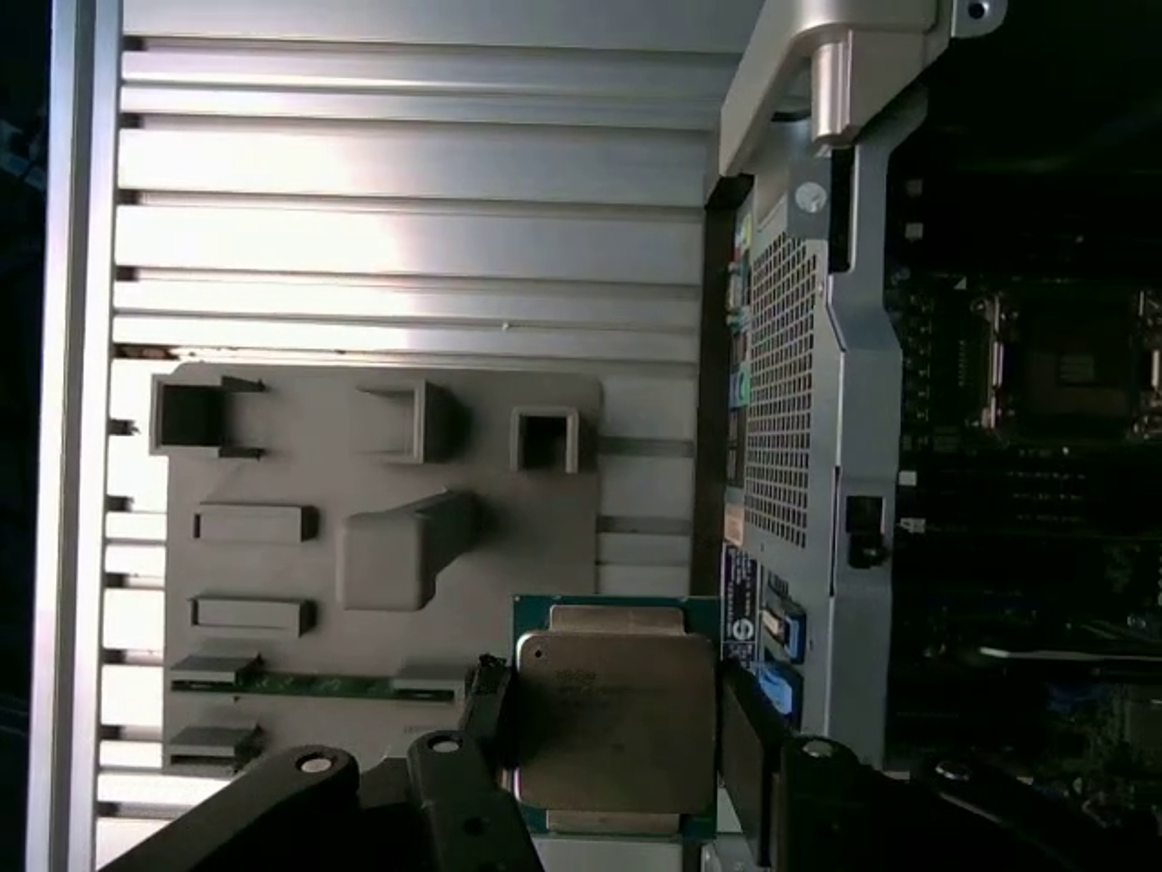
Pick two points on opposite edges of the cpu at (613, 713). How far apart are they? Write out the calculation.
Physical size ≈ 4.8 cm
Endpoints: (609, 834), (617, 609)
Apparent size = sqrt((617 - 609)^2 + (834 - 609)^2) = 225 px
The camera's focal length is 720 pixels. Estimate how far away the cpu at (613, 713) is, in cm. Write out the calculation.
Distance = focal length * physical size / apparent size = 720 * 4.8 / 225 = 15.4 cm
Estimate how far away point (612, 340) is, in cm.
36.5
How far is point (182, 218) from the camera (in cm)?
36.8
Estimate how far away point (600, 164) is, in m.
0.364
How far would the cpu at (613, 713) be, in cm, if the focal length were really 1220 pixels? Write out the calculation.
Distance = focal length * physical size / apparent size = 1220 * 4.8 / 225 = 26.0 cm
